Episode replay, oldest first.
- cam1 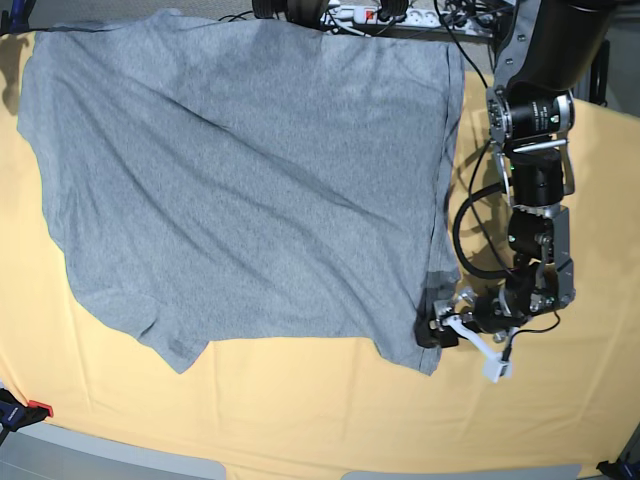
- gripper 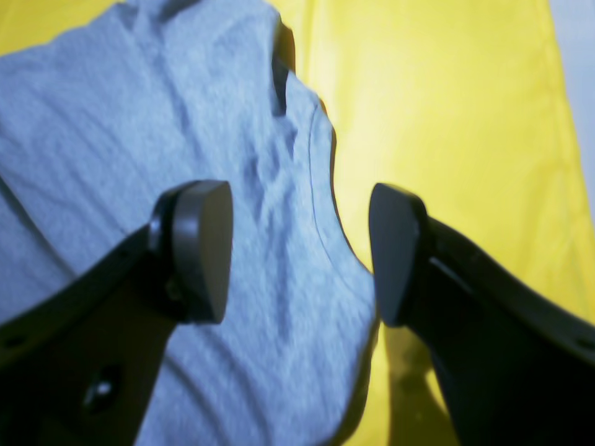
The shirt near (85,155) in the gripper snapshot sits 13.6 in from the camera.
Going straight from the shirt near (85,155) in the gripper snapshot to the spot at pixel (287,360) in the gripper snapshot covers 11.2 in.
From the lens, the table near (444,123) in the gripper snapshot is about 11.3 in away.
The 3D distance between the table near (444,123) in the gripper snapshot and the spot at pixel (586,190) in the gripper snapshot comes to 4.6 in.
